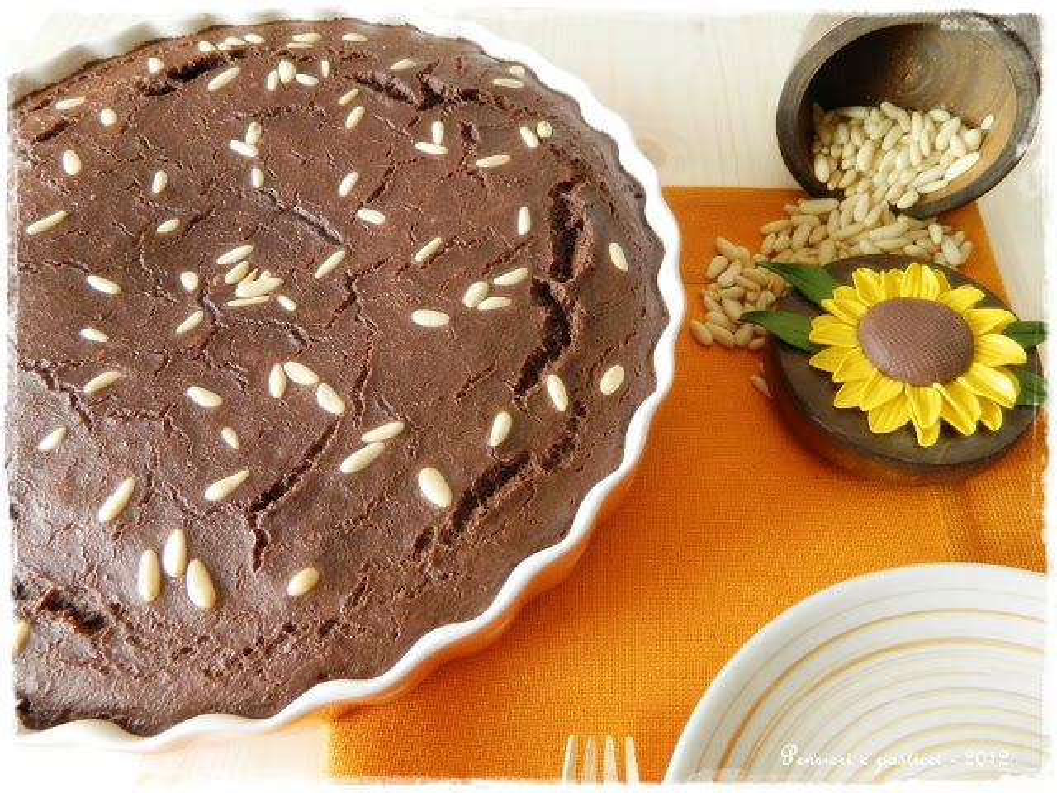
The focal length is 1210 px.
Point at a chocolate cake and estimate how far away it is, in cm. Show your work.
Position in the image: (299, 357)
Edges: (37, 724), (512, 65)
Apparent size = sqrt((512 - 37)^2 + (724 - 65)^2) = 812 px
Real size: about 23.9 cm
Depth = focal length * real size / apparent size = 1210 * 23.9 / 812 = 35.6 cm
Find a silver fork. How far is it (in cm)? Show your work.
Position in the image: (593, 762)
Edges: (565, 762), (638, 764)
Apparent size = sqrt((638 - 565)^2 + (764 - 762)^2) = 73 px
Real size: about 2.1 cm
Depth = focal length * real size / apparent size = 1210 * 2.1 / 73 = 34.8 cm
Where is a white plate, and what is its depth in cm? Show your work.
Position in the image: (884, 683)
Edges: (679, 739), (1042, 643)
Apparent size = sqrt((1042 - 679)^2 + (739 - 643)^2) = 375 px
Real size: about 10.6 cm
Depth = focal length * real size / apparent size = 1210 * 10.6 / 375 = 34.2 cm
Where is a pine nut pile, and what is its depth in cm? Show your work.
Position in the image: (853, 222)
Edges: (691, 331), (991, 116)
Apparent size = sqrt((991 - 691)^2 + (331 - 116)^2) = 369 px
Real size: about 13.8 cm
Depth = focal length * real size / apparent size = 1210 * 13.8 / 369 = 45.3 cm
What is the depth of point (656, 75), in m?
0.519
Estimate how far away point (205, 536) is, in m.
0.333
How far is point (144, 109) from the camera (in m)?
0.395
